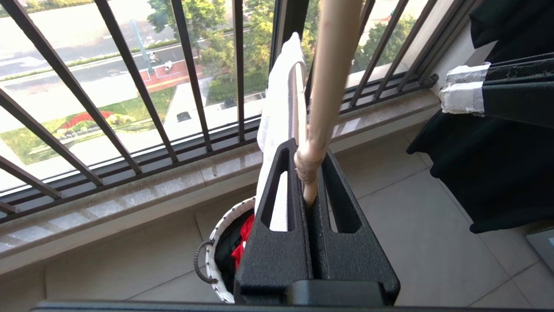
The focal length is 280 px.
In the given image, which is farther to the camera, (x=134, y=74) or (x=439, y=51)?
(x=439, y=51)

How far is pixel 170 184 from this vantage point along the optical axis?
106.0 centimetres

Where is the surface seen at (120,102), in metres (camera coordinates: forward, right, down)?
(0.764, -0.431, -0.157)

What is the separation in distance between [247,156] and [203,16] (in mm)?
586

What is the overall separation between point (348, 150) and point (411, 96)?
1.334 feet

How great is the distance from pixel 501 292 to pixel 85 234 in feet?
5.988

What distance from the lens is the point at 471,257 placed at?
135.4 centimetres

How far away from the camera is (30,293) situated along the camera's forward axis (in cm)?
102.5

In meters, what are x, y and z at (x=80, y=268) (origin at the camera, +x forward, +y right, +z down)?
(1.088, -0.770, 0.425)

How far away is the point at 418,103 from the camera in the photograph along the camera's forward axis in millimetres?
1364

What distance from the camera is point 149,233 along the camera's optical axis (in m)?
1.191

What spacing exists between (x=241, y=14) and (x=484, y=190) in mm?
758

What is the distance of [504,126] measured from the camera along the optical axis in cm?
62.1

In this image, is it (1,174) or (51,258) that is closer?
(1,174)

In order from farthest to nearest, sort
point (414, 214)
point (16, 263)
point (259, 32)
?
point (414, 214) → point (16, 263) → point (259, 32)

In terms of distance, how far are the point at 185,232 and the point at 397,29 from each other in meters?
1.141

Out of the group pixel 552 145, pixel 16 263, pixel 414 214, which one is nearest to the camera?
pixel 552 145

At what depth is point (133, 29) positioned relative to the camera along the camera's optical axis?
0.611m

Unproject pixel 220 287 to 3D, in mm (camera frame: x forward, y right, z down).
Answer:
(855, -174, 390)

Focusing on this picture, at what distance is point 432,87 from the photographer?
4.474 ft

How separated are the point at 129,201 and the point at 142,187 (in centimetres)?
6.6

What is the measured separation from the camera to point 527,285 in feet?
4.369
